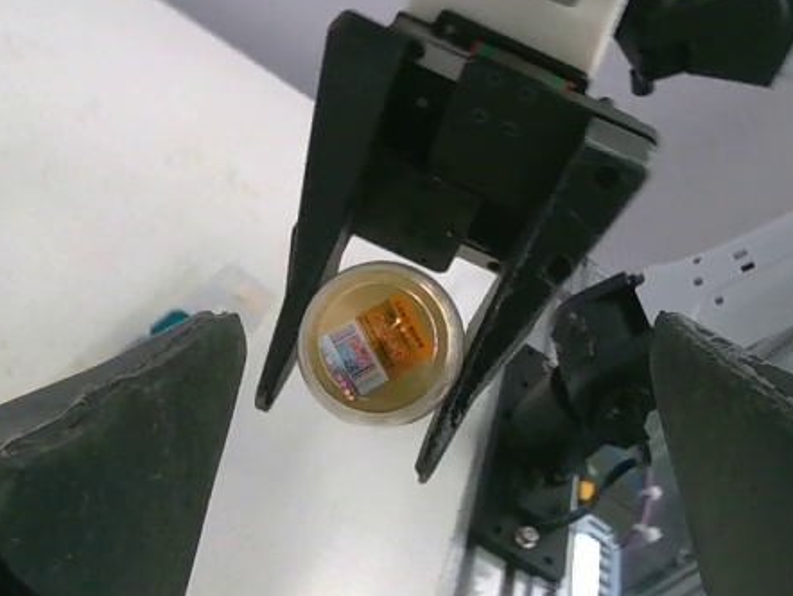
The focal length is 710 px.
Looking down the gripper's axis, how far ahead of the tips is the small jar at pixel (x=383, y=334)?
Roughly 1.4 cm
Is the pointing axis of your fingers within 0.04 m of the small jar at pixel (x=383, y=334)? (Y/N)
Y
